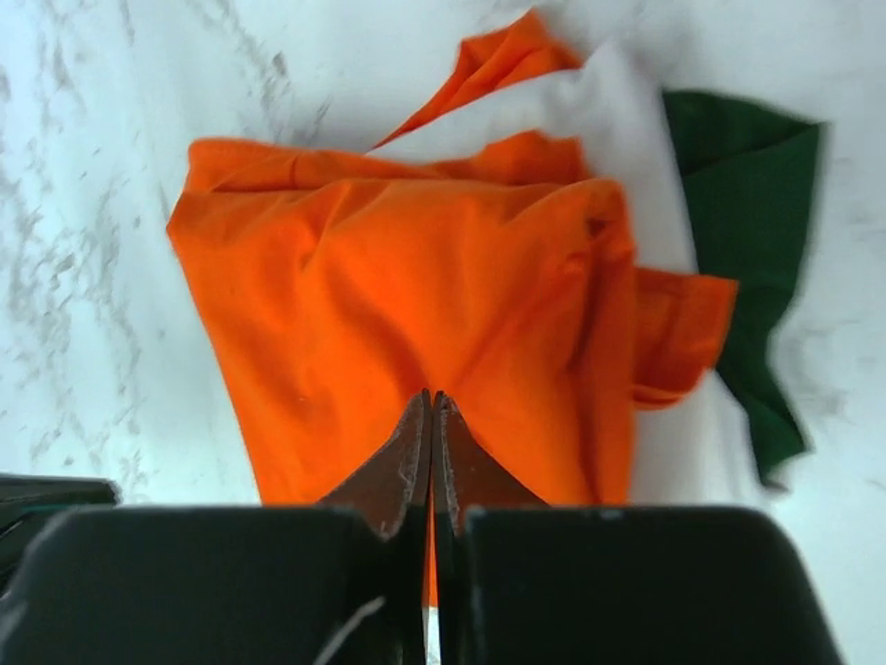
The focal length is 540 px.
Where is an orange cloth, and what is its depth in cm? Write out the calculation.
Position in the image: (357, 283)
Edges: (201, 317), (728, 317)
Size in pixels = 728 - 201 = 527 px
Physical size ~ 21.3 cm
Distance from the camera = focal length * physical size / size in pixels = 540 * 21.3 / 527 = 21.8 cm
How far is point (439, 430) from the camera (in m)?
0.117
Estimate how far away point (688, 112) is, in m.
0.220
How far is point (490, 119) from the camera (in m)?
0.236
